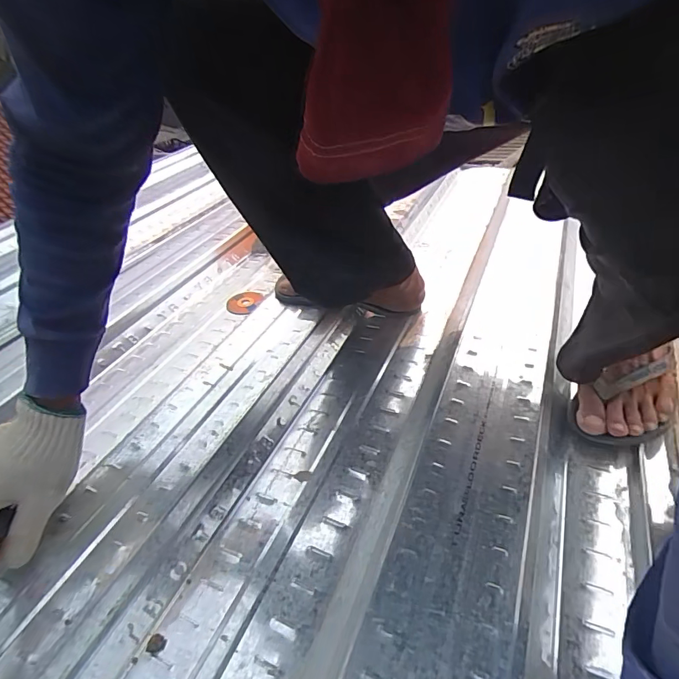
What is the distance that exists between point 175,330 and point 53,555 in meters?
0.43

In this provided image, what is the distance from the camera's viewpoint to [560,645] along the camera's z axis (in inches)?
14.65

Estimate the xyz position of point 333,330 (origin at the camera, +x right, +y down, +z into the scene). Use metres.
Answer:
(-0.009, -0.014, 0.706)

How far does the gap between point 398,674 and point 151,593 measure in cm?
23.8

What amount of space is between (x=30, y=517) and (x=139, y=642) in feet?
0.50

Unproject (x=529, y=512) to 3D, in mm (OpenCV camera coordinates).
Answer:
(185, 168, 420)

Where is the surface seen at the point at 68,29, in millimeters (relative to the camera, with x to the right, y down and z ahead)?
(-211, -241, 336)

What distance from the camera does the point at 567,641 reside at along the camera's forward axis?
37.4 cm

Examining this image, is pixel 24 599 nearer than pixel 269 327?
Yes

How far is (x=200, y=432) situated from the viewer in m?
0.52

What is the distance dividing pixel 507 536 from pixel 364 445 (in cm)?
19.4

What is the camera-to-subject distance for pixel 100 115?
0.36m

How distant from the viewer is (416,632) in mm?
346

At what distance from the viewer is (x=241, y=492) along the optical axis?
504mm

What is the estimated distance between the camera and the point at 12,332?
2.641 feet

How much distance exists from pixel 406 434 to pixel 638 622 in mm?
292

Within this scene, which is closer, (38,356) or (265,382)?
(38,356)

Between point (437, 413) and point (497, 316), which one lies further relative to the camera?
point (497, 316)

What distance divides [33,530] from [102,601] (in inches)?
3.76

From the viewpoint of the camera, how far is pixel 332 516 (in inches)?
18.47

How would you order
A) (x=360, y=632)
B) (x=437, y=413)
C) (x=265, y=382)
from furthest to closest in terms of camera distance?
(x=265, y=382) > (x=437, y=413) > (x=360, y=632)

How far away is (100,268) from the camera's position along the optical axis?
415mm

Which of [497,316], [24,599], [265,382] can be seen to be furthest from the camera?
[497,316]
